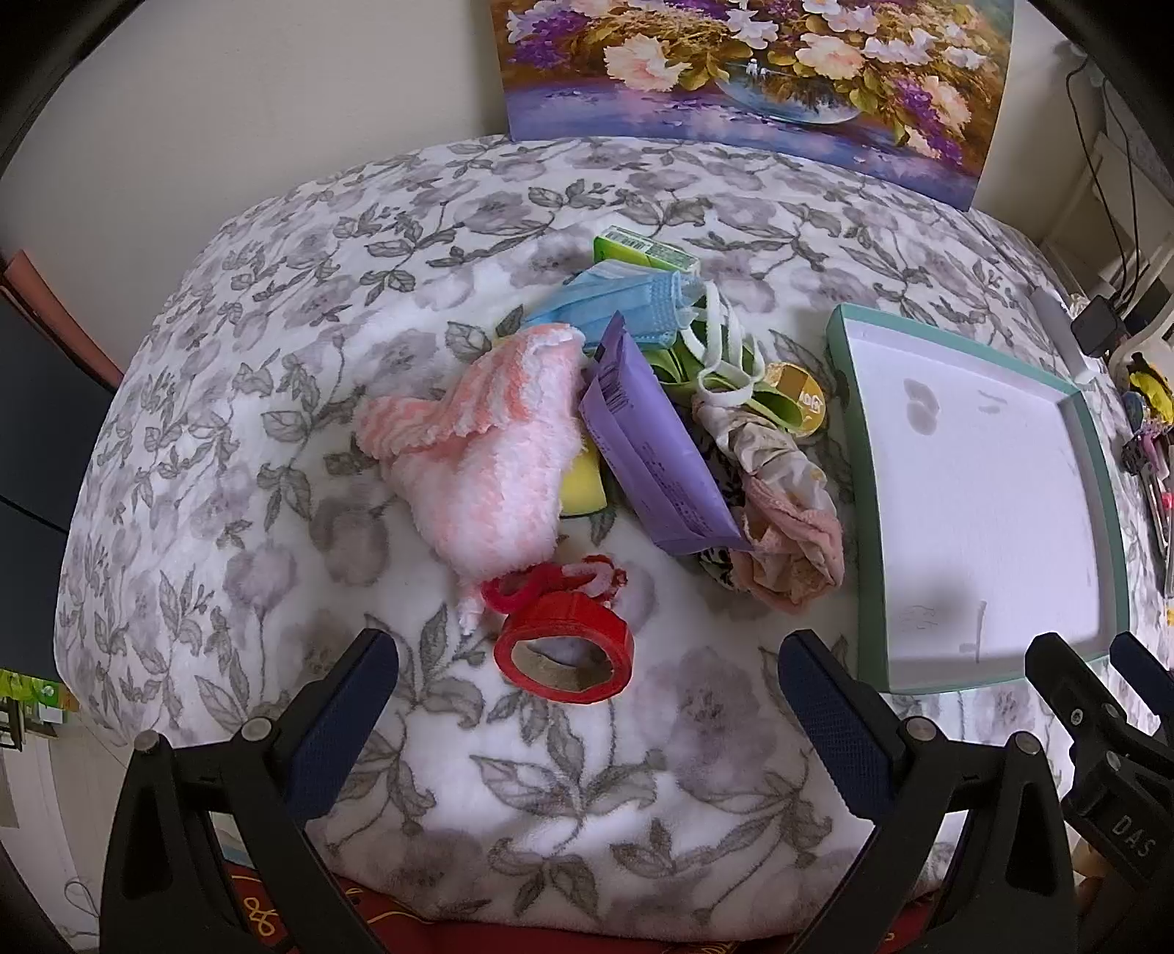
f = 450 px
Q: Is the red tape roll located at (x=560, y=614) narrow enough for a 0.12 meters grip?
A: Yes.
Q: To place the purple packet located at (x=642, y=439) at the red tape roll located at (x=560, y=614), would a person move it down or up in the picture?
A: Down.
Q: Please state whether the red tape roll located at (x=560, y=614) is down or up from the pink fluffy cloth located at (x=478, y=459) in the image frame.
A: Down.
